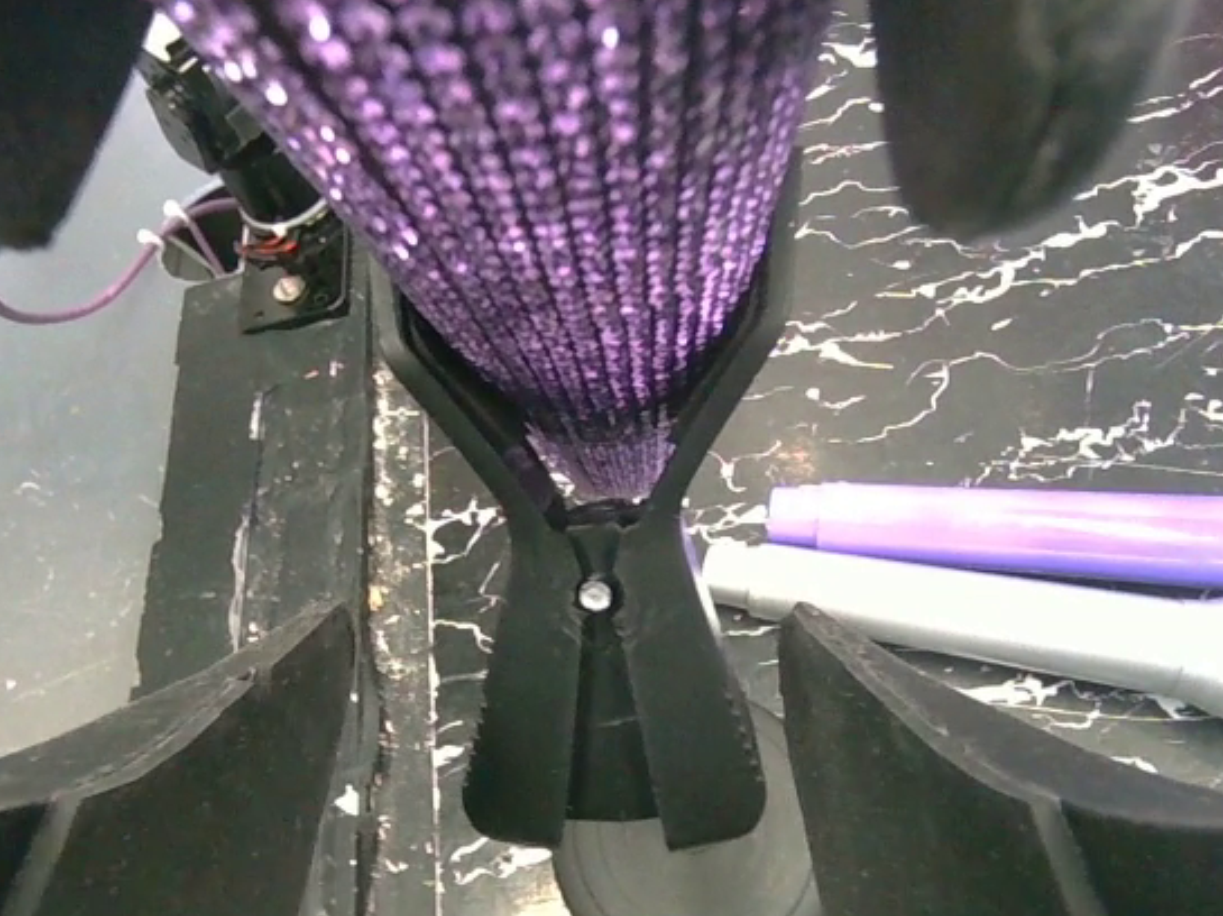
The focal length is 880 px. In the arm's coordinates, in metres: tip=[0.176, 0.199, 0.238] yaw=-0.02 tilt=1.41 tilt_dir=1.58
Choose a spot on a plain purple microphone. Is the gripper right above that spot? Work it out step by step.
Plain purple microphone: pixel (1215, 544)
Where the gripper would land: (684, 857)
Gap right in the picture: about 0.203 m
Gap up in the picture: about 0.092 m
Picture right, in the arm's axes = (cos(yaw), sin(yaw)) = (cos(-0.02), sin(-0.02)) = (1.000, -0.020)
Picture up, in the arm's axes = (-sin(yaw), cos(yaw)) = (0.020, 1.000)
Move = gap right * picture right + gap up * picture up = 0.203 * (1.000, -0.020) + 0.092 * (0.020, 1.000) = (0.205, 0.088) m
Target = tip + move = (0.176, 0.199) + (0.205, 0.088) = (0.381, 0.287) m
Length of the move = sqrt(0.205^2 + 0.088^2) = 0.223 m
Lined up (within 0.02 m)? 0.223 >= 0.02, so no
